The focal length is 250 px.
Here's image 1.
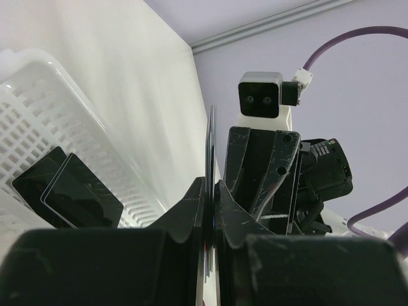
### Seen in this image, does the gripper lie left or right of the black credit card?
Right

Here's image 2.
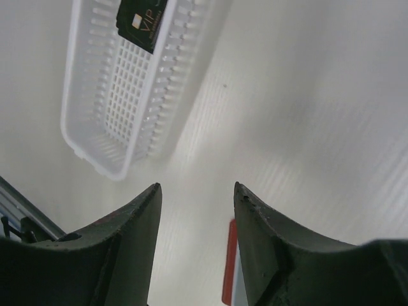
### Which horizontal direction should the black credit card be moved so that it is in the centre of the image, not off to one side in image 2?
Right

